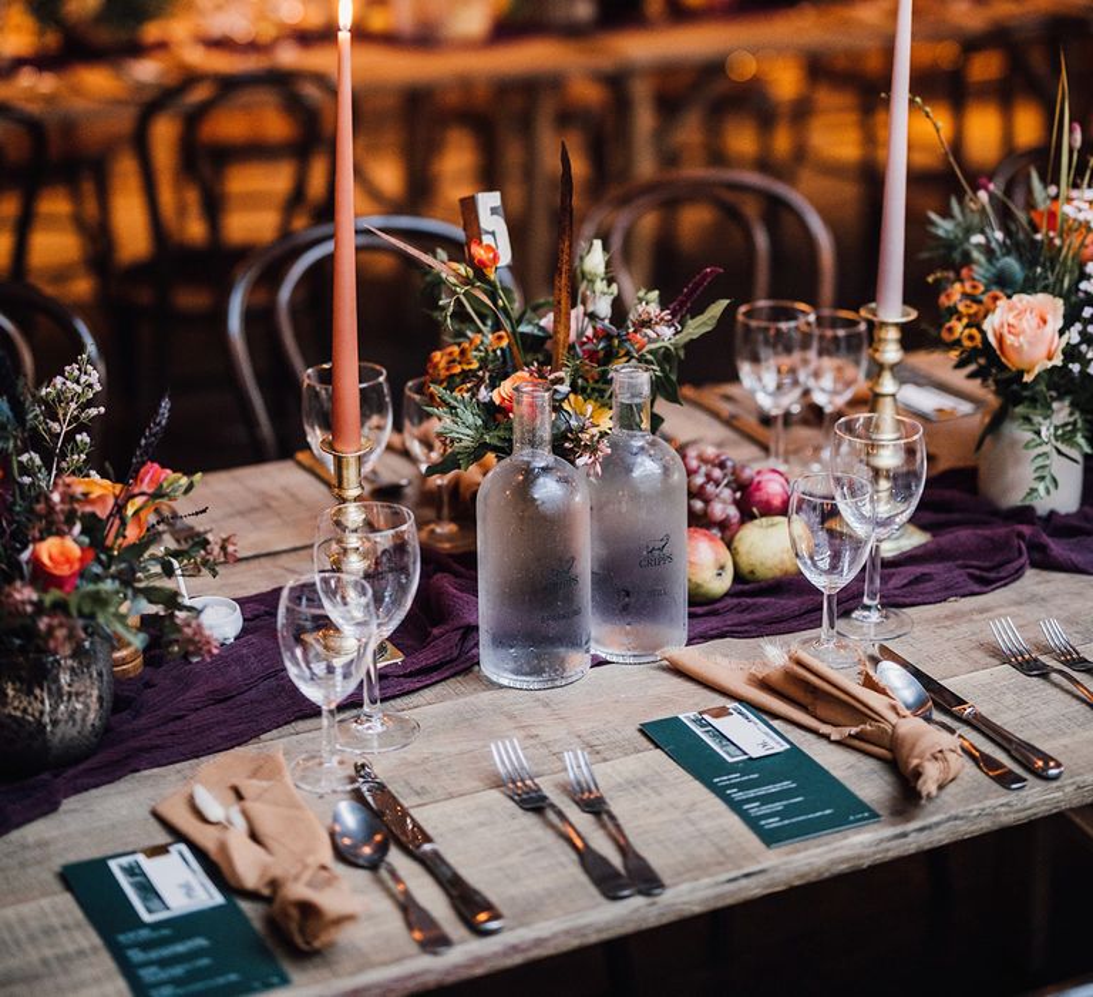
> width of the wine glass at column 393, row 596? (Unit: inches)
3.0 in
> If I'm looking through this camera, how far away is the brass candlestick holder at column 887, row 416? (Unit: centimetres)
222.7 cm
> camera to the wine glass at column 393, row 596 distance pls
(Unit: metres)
1.938 m
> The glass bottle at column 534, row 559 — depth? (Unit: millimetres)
1992 mm
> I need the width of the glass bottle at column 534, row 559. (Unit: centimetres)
8.4 cm
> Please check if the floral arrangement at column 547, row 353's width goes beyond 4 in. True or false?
True
